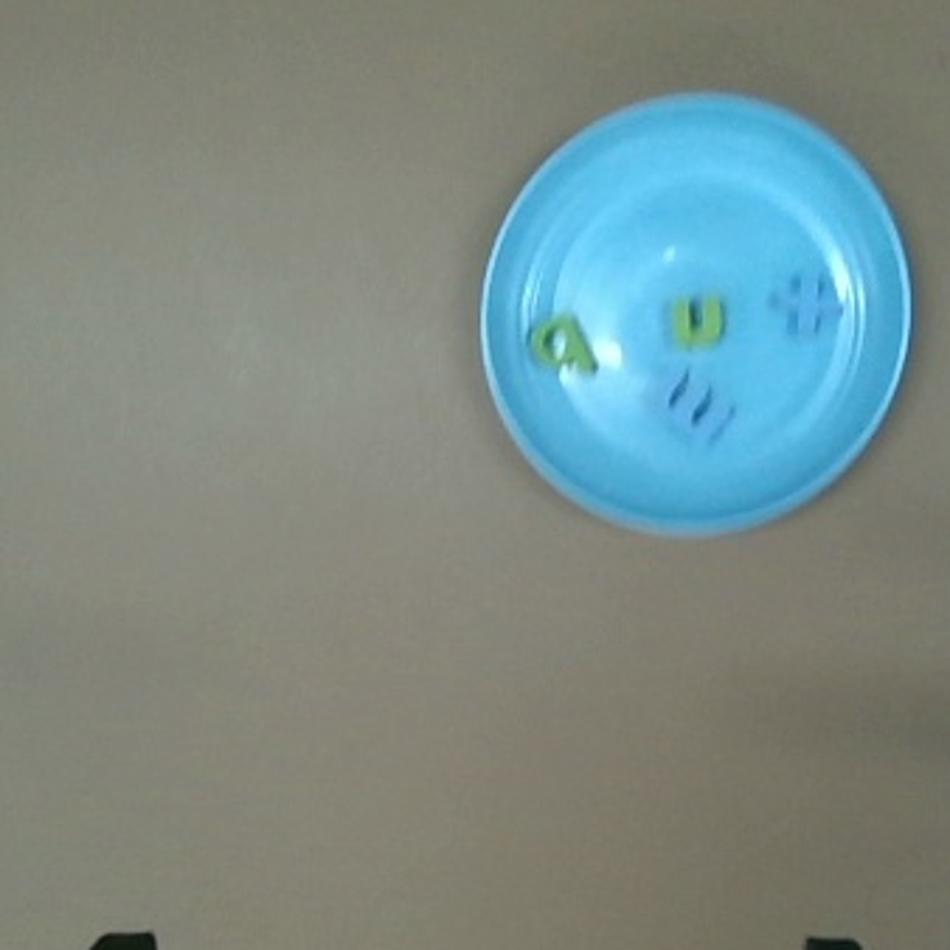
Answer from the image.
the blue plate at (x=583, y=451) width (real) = 7.9 inches
